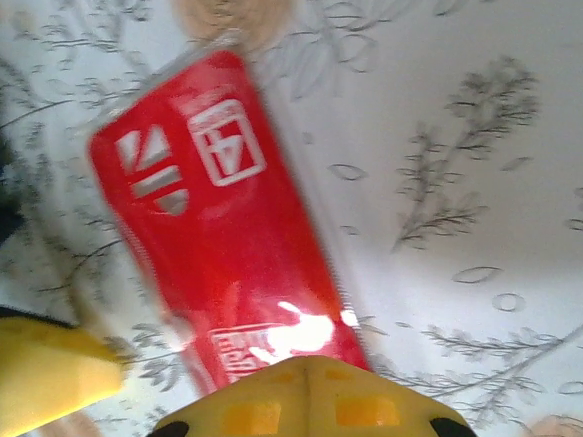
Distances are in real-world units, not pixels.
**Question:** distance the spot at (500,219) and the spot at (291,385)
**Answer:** 2.6 inches

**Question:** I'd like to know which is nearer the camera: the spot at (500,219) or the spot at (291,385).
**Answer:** the spot at (291,385)

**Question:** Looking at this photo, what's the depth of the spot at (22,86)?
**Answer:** 6.2 inches

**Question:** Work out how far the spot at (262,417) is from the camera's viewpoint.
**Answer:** 2.8 inches

